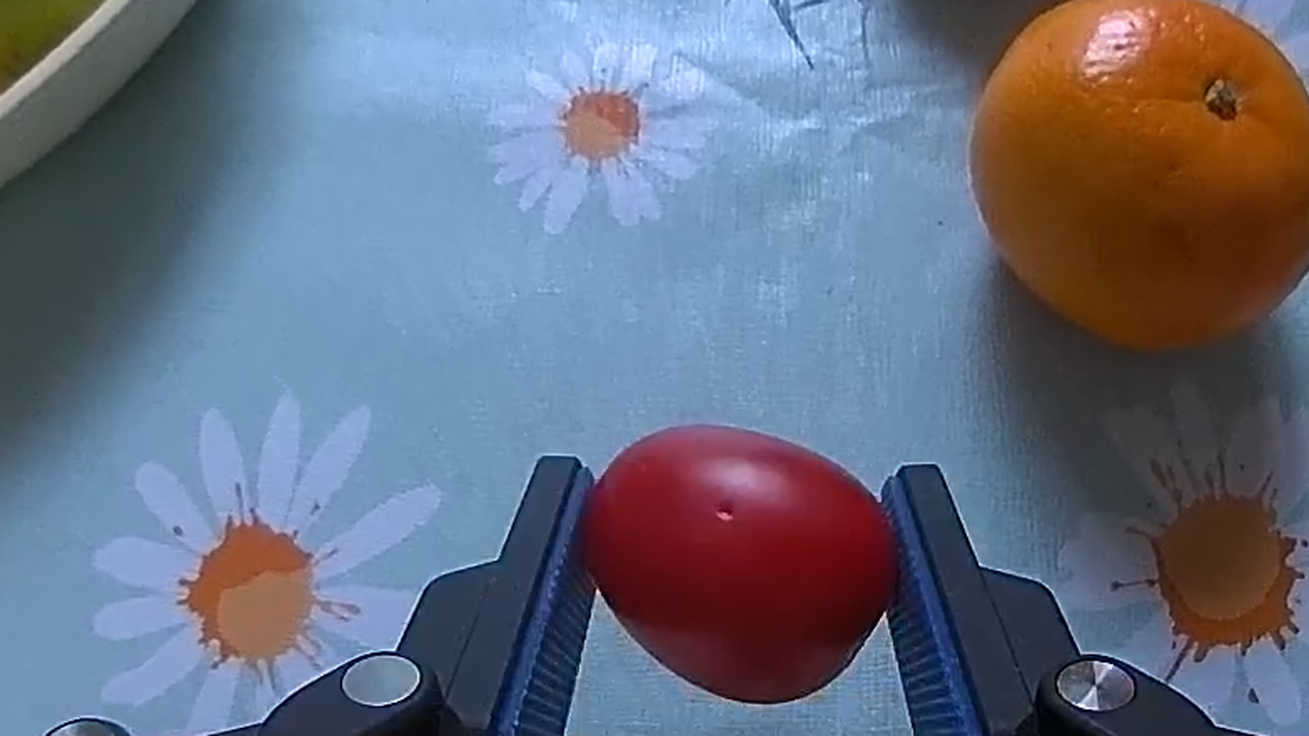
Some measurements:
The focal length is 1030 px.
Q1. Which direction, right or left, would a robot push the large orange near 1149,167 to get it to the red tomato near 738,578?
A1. left

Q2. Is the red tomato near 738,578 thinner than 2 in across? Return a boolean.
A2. True

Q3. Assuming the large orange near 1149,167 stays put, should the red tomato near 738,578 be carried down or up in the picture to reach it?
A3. up

